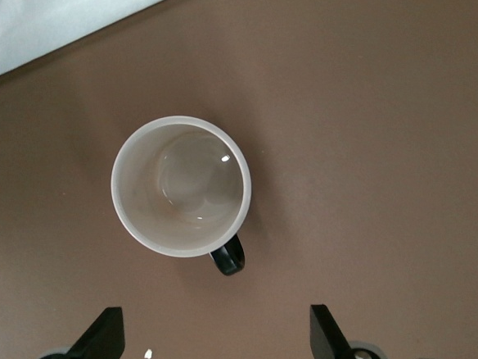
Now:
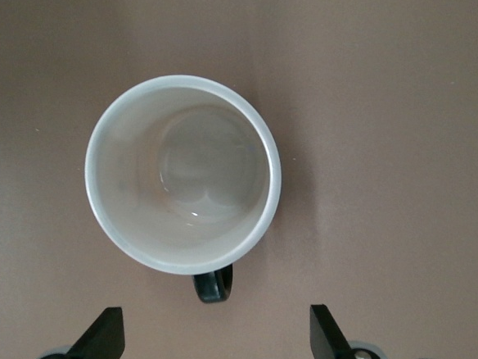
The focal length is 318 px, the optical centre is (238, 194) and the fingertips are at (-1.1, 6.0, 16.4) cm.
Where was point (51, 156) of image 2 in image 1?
[79, 209]
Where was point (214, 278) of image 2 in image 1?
[228, 255]
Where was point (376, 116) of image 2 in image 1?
[312, 99]
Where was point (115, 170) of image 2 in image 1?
[133, 199]
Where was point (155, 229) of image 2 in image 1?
[173, 234]
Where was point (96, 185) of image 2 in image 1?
[124, 212]
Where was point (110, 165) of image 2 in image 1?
[128, 195]
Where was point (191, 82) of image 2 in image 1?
[168, 121]
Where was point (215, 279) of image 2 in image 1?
[229, 256]
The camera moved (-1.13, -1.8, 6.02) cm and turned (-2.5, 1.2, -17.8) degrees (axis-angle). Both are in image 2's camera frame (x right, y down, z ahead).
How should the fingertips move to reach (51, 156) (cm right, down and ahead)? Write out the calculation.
Match in image 1: (79, 209)
Lens distortion: small
Without the rotation = (79, 209) rotated by (2.5, -1.2, 17.8) degrees = (76, 144)
Disparity in x = 76 - 51 = 25 px
Pixels from centre = 76 - 238 = -162 px
Depth = (focal length · move right - pixels from centre · move ahead) / disparity = (318 · (-1.13) - (-162) · 6.02) / 25 = (-359.34 - (-975.24)) / 25 = 615.9 / 25 = 24.6 cm
Right of the camera ≈ -14.7 cm
Down from the camera ≈ -3.0 cm
Offset = (right, down, depth) - fingertips = (-14.7, -3.0, 24.6) - (-1.1, 6.0, 16.4) = (-13.6, -9.0, 8.2) cm
Between the fingers? no
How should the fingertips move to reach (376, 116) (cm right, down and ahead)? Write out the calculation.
Match in image 1: (312, 99)
Lens distortion: small
Without the rotation = (312, 99) rotated by (2.5, -1.2, 17.8) degrees = (334, 111)
Disparity in x = 334 - 376 = -42 px
Pixels from centre = 334 - 238 = 96 px
Depth = (focal length · move right - pixels from centre · move ahead) / disparity = (318 · (-1.13) - 96 · 6.02) / (-42) = (-359.34 - 577.92) / (-42) = -937.26 / (-42) = 22.3 cm
Right of the camera = (x - centre x) · depth / focal length = (376 - 238) · 22.3 / 318 = 9.7 cm
Down from the camera = (y - centre y) · depth / focal length = (116 - 194) · 22.3 / 318 = -5.5 cm
Offset = (right, down, depth) - fingertips = (9.7, -5.5, 22.3) - (-1.1, 6.0, 16.4) = (10.8, -11.5, 5.9) cm
Between the fingers? no
